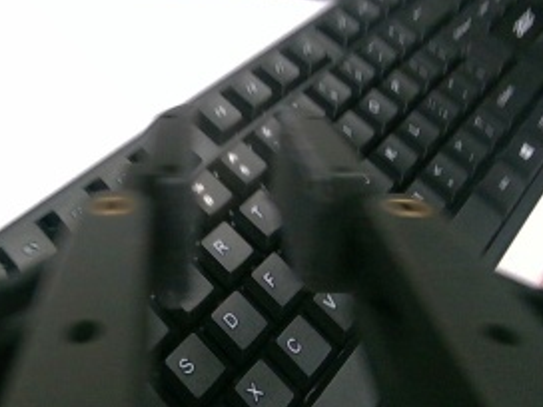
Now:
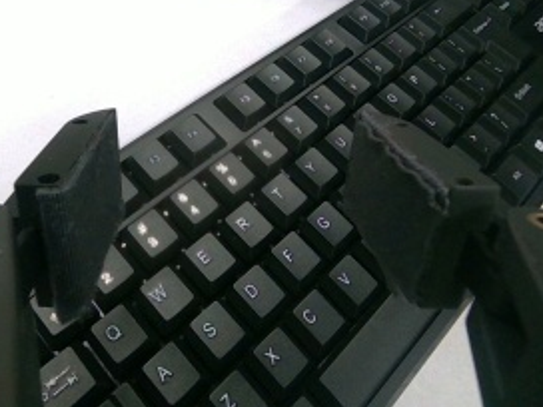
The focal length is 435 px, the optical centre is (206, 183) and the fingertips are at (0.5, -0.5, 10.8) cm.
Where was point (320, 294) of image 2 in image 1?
[305, 320]
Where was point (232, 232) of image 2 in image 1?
[210, 256]
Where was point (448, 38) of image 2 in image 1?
[428, 43]
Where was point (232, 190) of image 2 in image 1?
[208, 210]
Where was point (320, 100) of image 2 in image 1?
[299, 111]
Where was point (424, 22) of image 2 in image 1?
[404, 26]
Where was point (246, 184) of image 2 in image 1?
[223, 203]
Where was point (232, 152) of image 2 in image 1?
[208, 169]
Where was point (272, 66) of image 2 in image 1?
[249, 76]
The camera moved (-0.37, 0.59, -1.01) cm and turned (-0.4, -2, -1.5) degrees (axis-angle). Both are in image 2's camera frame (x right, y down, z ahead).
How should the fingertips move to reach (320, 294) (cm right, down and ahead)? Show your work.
Same point in image 1: (305, 320)
Lens distortion: small
Without the rotation = (305, 320) rotated by (0.4, 2, 1.5) degrees = (317, 321)
Shift in y = 321 - 294 = 27 px
Pixels from centre = 321 - 183 = 138 px
Depth = (focal length × move down - pixels from centre × move ahead) / shift = (435 × 0.59 - 138 × (-1.01)) / 27 = (256.65 - (-139.38)) / 27 = 396.03 / 27 = 14.7 cm
Right of the camera = (x - centre x) × depth / focal length = (320 - 206) × 14.7 / 435 = 3.9 cm
Down from the camera = (y - centre y) × depth / focal length = (294 - 183) × 14.7 / 435 = 3.8 cm
Offset = (right, down, depth) - fingertips = (3.9, 3.8, 14.7) - (0.5, -0.5, 10.8) = (3.4, 4.3, 3.9) cm
If I closed now, would that point be between the fingertips? no
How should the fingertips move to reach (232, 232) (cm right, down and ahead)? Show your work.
Same point in image 1: (210, 256)
Lens distortion: small
Without the rotation = (210, 256) rotated by (0.4, 2, 1.5) degrees = (223, 253)
Shift in y = 253 - 232 = 21 px
Pixels from centre = 253 - 183 = 70 px
Depth = (focal length × move down - pixels from centre × move ahead) / shift = (435 × 0.59 - 70 × (-1.01)) / 21 = (256.65 - (-70.7)) / 21 = 327.35 / 21 = 15.6 cm
Right of the camera = (x - centre x) × depth / focal length = (232 - 206) × 15.6 / 435 = 0.9 cm
Down from the camera = (y - centre y) × depth / focal length = (232 - 183) × 15.6 / 435 = 1.8 cm
Offset = (right, down, depth) - fingertips = (0.9, 1.8, 15.6) - (0.5, -0.5, 10.8) = (0.4, 2.3, 4.8) cm
If I closed now, would that point be between the fingertips? no
